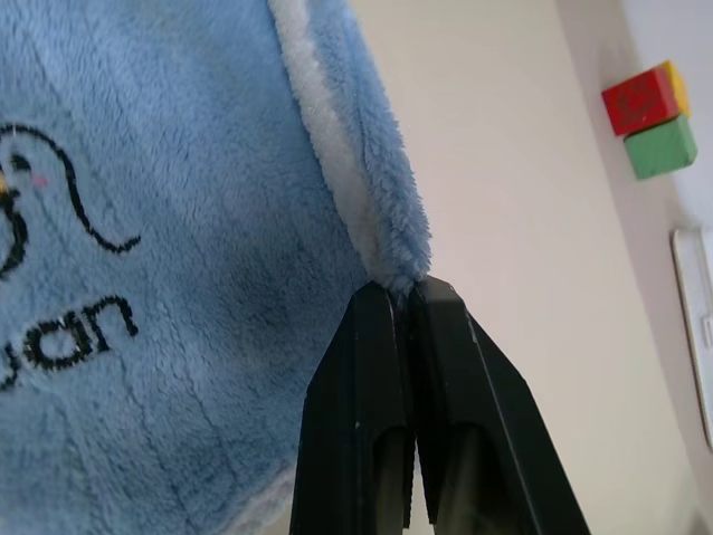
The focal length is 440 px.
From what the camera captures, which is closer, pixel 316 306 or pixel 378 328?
pixel 378 328

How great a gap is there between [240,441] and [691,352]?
43.3 centimetres

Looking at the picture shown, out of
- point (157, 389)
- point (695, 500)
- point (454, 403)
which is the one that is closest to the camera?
point (454, 403)

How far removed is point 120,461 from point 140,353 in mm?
19

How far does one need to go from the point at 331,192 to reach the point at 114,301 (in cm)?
5.2

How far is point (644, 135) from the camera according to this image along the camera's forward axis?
36.3 cm

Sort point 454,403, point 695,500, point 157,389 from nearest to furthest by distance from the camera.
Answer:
point 454,403
point 157,389
point 695,500

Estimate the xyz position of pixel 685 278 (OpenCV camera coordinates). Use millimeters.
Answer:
(292, 10, 392)

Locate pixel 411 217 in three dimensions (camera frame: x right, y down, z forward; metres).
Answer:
(0.011, -0.010, 0.089)

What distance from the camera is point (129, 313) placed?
0.086 meters

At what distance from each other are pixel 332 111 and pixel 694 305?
419 mm

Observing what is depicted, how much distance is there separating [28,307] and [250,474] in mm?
52

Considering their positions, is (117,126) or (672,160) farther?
(672,160)

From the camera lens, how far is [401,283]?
85 millimetres

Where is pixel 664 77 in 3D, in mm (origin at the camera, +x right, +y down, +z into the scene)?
(238, -147, 341)

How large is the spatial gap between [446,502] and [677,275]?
0.434 m

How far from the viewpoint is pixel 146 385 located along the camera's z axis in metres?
0.083

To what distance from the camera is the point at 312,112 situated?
0.345ft

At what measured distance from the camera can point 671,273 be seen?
1.282ft

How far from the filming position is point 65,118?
87 mm

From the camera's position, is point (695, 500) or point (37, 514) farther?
point (695, 500)

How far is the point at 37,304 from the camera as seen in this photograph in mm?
79

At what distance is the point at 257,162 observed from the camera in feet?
0.341
